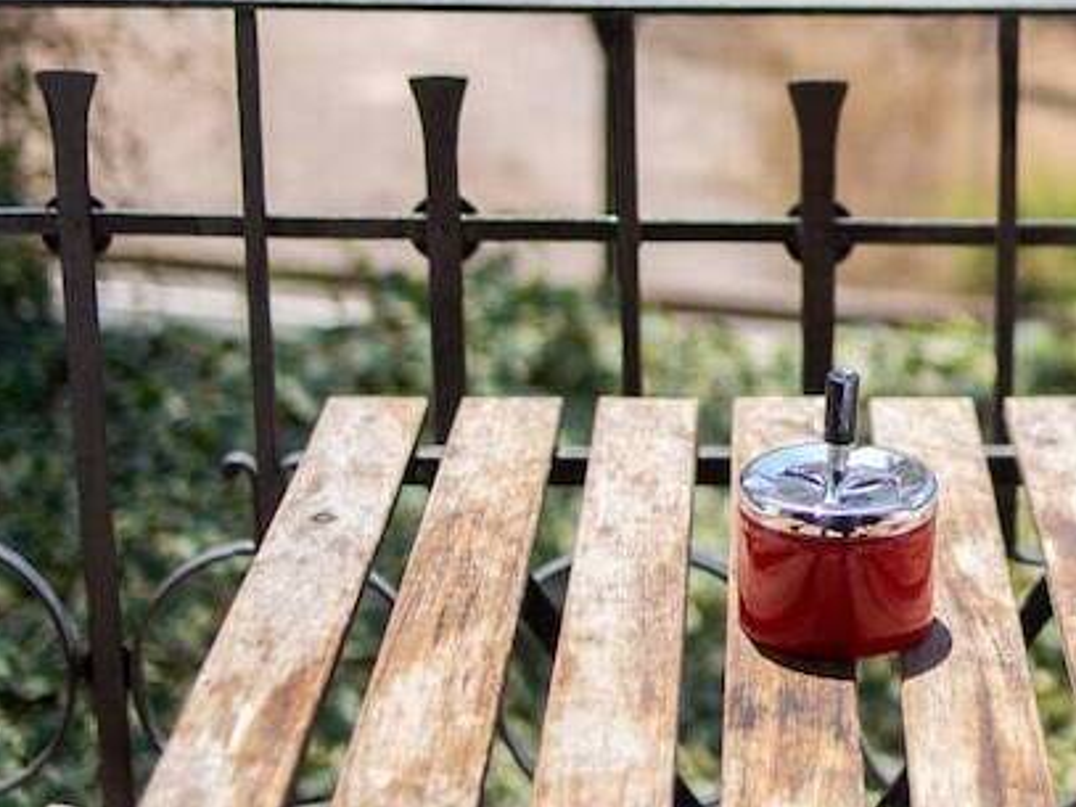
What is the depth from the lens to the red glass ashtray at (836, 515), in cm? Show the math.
Edges: (838, 367), (838, 666)
Real size parallel to the image plane: about 24.7 cm
Size in the image = 666 - 367 = 299 px
Focal length: about 2190 px
Distance = focal length * real size / size in the image = 2190 * 24.7 / 299 = 180.9 cm
